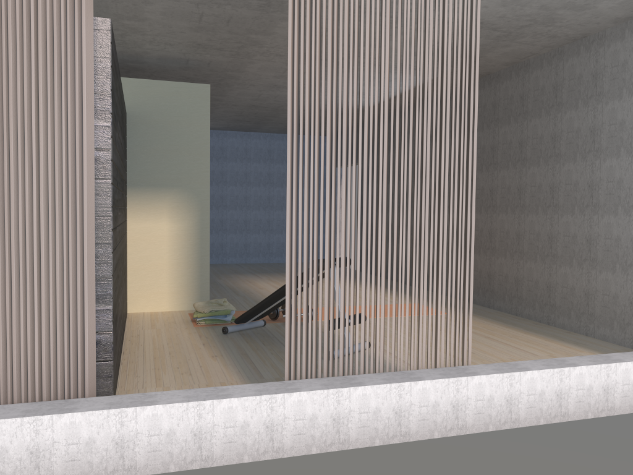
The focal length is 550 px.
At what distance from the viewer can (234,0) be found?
4.29 meters

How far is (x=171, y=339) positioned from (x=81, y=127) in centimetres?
264

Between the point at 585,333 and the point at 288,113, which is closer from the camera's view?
the point at 288,113

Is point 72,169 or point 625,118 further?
point 625,118

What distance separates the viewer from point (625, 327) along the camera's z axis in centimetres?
467

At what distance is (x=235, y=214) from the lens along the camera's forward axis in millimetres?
11506

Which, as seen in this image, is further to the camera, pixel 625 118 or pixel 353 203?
pixel 625 118

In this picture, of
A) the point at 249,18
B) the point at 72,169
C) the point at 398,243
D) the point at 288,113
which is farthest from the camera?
the point at 398,243

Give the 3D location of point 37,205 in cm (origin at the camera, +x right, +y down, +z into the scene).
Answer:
(-124, -14, 243)

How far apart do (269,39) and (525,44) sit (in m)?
2.49

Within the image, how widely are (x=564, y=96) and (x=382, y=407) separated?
3.99 metres

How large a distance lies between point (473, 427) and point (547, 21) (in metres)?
3.54

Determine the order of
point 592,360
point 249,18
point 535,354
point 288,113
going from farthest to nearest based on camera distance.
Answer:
point 249,18, point 535,354, point 592,360, point 288,113

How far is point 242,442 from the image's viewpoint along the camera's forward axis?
8.35ft

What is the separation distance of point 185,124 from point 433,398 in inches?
170

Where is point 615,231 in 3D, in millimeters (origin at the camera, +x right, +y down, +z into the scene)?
(2601, -51, 4771)

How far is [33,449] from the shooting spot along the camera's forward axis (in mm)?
2279

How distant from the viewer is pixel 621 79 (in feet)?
15.4

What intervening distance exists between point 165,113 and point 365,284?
3.91 m

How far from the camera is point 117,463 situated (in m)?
2.38

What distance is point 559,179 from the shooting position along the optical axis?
540 cm

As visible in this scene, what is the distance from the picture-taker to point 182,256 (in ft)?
19.9

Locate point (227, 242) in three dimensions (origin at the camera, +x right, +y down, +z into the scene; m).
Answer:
(-1.87, 0.11, 11.48)
